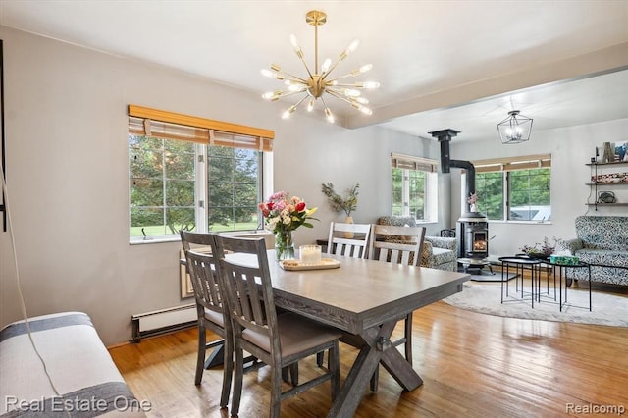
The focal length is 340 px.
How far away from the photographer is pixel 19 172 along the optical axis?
7.89 feet

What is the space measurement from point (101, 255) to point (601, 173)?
266 inches

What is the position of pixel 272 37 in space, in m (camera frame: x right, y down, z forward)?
(-0.32, -1.30, 2.56)

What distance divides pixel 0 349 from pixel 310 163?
332 cm

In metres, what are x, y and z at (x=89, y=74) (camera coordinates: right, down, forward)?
(-1.79, -1.08, 2.70)

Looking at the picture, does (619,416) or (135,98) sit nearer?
(619,416)

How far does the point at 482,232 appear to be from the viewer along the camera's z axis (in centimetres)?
570

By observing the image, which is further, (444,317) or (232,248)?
(444,317)

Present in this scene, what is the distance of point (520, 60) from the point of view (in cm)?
292

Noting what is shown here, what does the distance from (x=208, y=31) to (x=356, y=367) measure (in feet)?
8.02

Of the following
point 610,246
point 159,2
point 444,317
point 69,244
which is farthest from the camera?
point 610,246

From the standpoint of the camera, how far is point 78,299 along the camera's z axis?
265 centimetres

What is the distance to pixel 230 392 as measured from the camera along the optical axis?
202 centimetres

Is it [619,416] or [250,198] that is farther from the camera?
[250,198]

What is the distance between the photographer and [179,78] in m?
3.17

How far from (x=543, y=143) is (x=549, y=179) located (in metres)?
0.62

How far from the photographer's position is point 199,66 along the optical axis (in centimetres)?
305

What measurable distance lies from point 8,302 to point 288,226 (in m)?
2.06

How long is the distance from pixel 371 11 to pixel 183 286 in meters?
2.77

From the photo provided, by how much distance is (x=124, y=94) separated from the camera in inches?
113

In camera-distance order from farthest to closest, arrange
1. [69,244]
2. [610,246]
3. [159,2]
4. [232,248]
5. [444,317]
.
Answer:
[610,246] > [444,317] > [69,244] > [159,2] > [232,248]

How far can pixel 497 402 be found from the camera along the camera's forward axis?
6.49 ft

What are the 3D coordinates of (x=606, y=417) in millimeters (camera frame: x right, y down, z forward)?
(1602, 1140, 1849)
